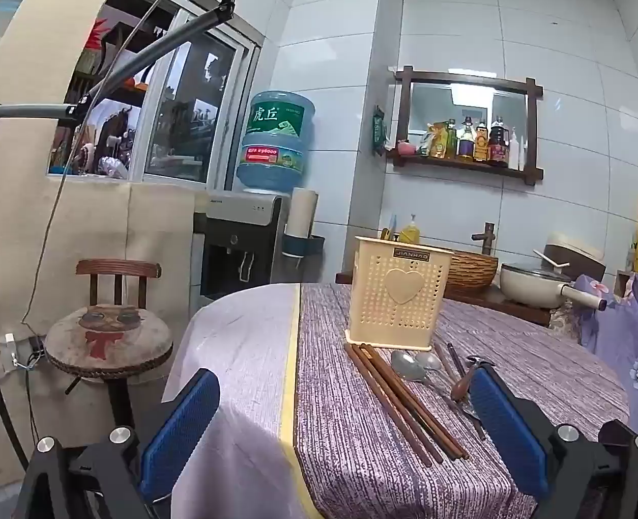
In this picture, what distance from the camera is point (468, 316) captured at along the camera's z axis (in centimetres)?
69.3

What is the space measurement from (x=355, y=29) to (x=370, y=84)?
322 millimetres

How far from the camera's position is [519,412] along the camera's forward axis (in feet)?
0.23

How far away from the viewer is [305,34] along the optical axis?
4.109 feet

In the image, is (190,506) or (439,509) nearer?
(439,509)

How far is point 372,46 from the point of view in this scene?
111.5 cm

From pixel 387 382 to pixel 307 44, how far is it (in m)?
1.50

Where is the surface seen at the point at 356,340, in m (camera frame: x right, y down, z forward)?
(0.055, 0.118, 0.443)

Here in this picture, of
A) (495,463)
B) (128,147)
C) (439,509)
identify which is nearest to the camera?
(439,509)

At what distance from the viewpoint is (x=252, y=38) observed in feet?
3.77

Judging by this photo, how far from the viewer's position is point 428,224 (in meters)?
1.43

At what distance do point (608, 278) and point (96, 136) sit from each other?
2.25 meters

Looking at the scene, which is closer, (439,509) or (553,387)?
(439,509)

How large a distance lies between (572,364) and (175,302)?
3.967 feet

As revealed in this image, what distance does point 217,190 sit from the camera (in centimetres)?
115.0

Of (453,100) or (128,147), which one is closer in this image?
(128,147)

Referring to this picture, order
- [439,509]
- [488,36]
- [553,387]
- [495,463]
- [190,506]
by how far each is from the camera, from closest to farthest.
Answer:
1. [439,509]
2. [495,463]
3. [190,506]
4. [553,387]
5. [488,36]

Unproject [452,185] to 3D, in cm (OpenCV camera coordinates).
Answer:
(63.2, -36.5, 137.1)

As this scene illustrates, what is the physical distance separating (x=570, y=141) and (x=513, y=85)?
0.40 metres

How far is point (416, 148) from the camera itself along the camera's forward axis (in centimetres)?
137.2

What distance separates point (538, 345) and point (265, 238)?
84.8 centimetres

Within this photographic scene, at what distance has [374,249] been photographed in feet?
1.38

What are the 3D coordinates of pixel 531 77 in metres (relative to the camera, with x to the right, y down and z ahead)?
(1.066, -0.978, 1.130)
